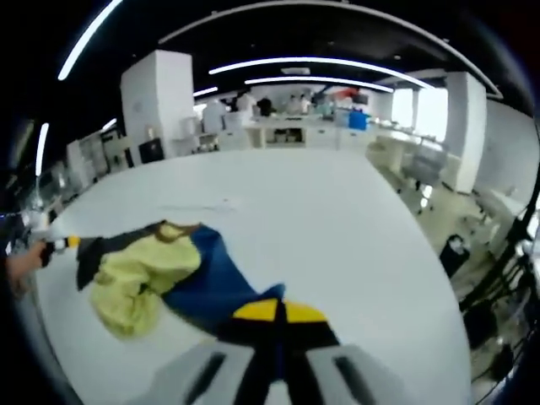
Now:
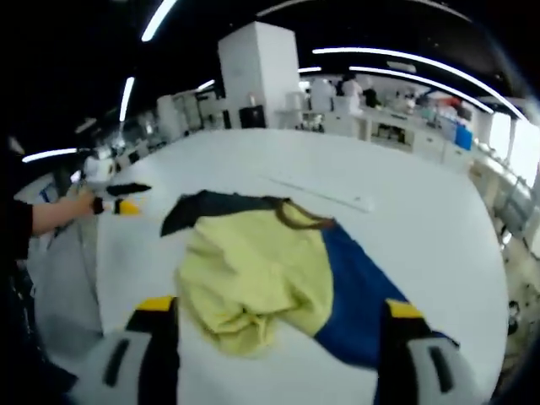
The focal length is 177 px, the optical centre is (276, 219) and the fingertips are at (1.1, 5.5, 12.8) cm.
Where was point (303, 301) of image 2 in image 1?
[174, 293]
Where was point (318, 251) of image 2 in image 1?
[187, 252]
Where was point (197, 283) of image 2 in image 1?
[102, 303]
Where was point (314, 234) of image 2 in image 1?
[184, 240]
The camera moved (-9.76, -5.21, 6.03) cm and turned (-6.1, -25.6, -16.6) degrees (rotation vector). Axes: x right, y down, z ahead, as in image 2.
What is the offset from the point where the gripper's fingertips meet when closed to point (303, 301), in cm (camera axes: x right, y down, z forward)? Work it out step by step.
Match in image 1: (174, 293)
Lens distortion: large, but it mostly cancels out here
Corrected for the turn = (174, 293) rotated by (6.1, 25.6, 16.6) degrees = (252, 247)
Disparity in y = 247 - 301 = -54 px
Pixels from centre = 247 - 219 = 28 px
Depth = (focal length * move down - pixels from centre * move ahead) / disparity = (177 * (-5.21) - 28 * 6.03) / (-54) = (-922.17 - 168.84) / (-54) = -1091.01 / (-54) = 20.2 cm
Right of the camera ~ 3.3 cm
Down from the camera ~ 10.2 cm
Offset = (right, down, depth) - fingertips = (3.3, 10.2, 20.2) - (1.1, 5.5, 12.8) = (2.2, 4.7, 7.4) cm
Between the fingers? no
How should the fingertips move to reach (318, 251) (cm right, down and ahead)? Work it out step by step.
Match in image 1: (187, 252)
Lens distortion: too large to triangulate
Depth ~ 28.0 cm
Right of the camera ~ 6.8 cm
Down from the camera ~ 5.3 cm
Offset = (right, down, depth) - fingertips = (6.8, 5.3, 28.0) - (1.1, 5.5, 12.8) = (5.7, -0.2, 15.2) cm
Between the fingers? no
